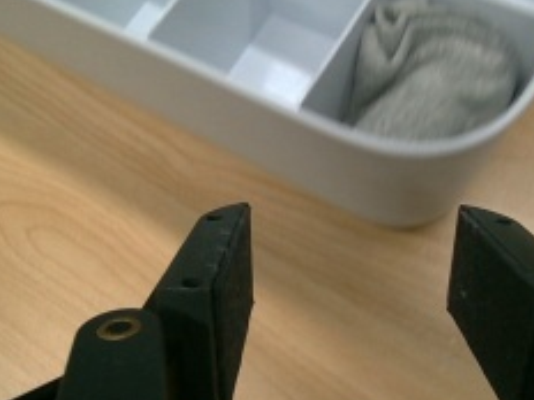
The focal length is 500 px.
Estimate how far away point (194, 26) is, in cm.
19.2
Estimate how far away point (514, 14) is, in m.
0.165
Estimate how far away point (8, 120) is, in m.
0.237
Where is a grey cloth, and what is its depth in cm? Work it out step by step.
Position in the image: (436, 72)
Edge pixels: (360, 57), (513, 88)
Apparent span = √((513 − 360)² + (88 − 57)²) = 156 px
Real span ≈ 5.5 cm
Depth = focal length × real span ÷ apparent span = 500 × 5.5 ÷ 156 = 17.6 cm
